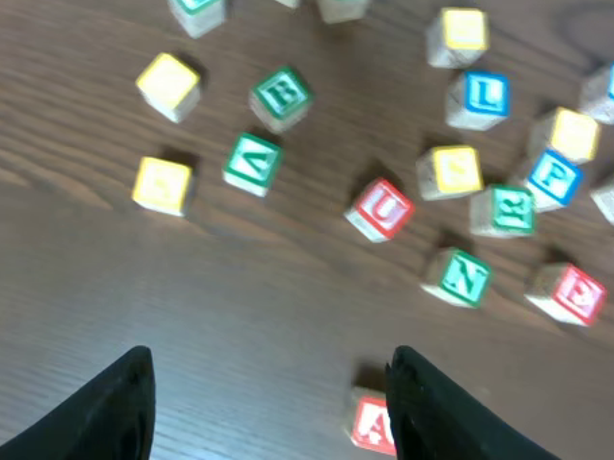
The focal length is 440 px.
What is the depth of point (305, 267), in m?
0.313
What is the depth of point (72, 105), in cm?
31.9
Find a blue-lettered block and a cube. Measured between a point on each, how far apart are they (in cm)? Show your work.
Blue-lettered block: at (478, 95), depth ≈ 30.7 cm
Cube: at (379, 212), depth ≈ 29.1 cm
Gap across the image ≈ 11.1 cm
Depth gap = 30.7 - 29.1 = 1.6 cm
Straight-line distance = sqrt(gap across the image^2 + depth gap^2) = sqrt(11.1^2 + 1.6^2) = 11.2 cm
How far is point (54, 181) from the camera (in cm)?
31.0
